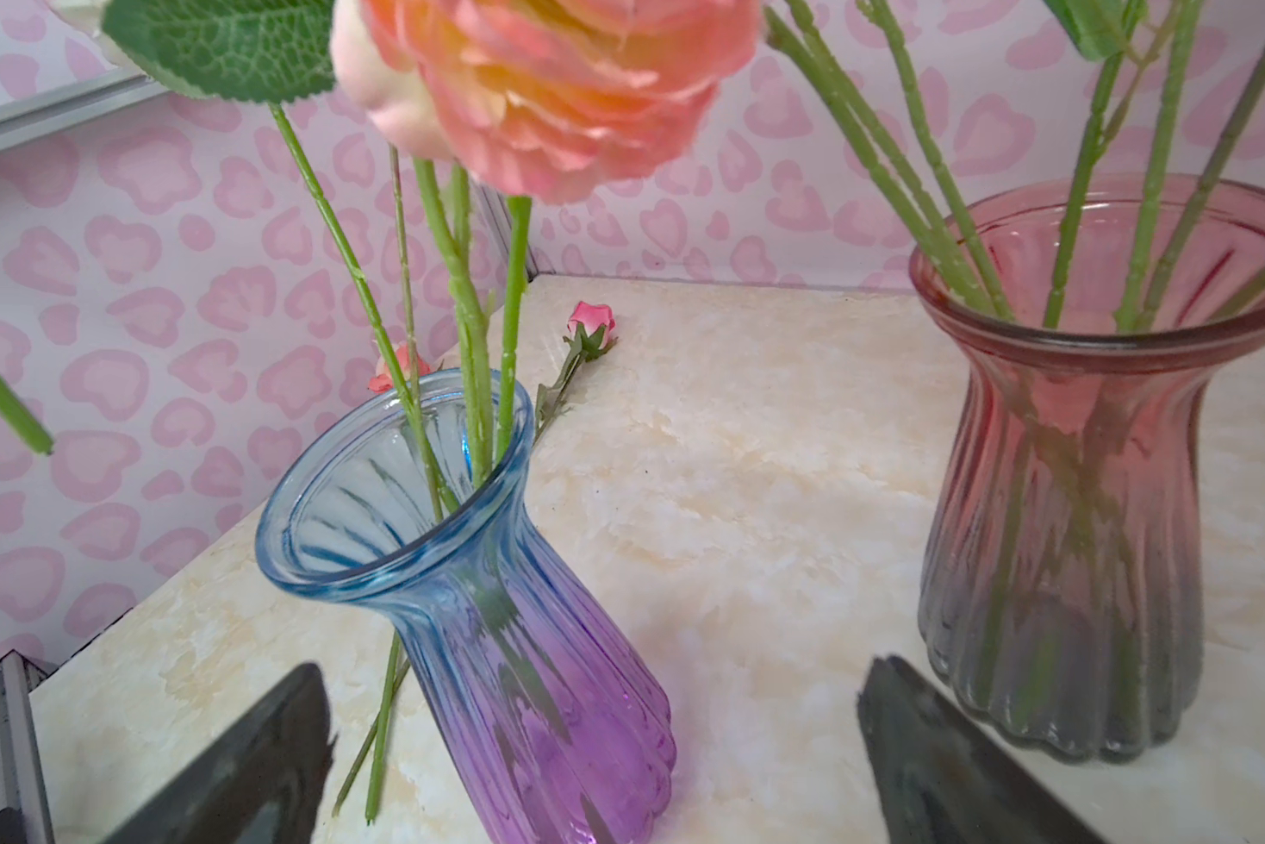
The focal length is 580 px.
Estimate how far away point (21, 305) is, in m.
0.547
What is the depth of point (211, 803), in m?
0.067
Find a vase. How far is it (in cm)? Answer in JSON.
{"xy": [539, 685], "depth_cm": 22.4}
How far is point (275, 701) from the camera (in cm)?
8.2
